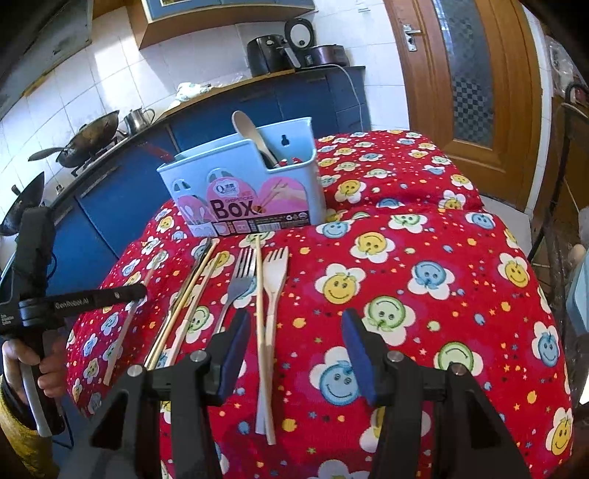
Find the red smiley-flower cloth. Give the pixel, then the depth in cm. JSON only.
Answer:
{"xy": [423, 295], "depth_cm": 14.3}

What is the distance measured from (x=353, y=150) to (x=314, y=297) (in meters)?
0.312

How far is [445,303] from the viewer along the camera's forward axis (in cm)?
13.2

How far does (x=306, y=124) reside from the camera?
0.219 m

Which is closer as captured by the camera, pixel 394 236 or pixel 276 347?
pixel 276 347

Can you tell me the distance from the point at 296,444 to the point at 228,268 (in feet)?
0.577

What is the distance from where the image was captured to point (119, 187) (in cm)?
52.5

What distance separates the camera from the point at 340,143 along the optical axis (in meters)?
0.411

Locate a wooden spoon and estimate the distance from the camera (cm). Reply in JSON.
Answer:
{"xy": [250, 133], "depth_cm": 22.4}

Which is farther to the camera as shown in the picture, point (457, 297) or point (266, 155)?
point (266, 155)

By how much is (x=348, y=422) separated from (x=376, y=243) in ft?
0.488

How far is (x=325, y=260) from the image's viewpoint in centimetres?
19.6

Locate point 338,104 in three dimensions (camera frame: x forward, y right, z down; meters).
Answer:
(1.045, 0.245, -0.849)

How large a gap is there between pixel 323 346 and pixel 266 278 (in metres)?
0.080

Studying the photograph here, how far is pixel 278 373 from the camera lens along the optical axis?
0.135m

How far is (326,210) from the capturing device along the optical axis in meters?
0.288

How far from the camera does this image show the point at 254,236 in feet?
0.839

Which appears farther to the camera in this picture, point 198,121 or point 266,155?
point 198,121

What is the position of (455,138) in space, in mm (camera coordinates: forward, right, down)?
(938, 937, -684)
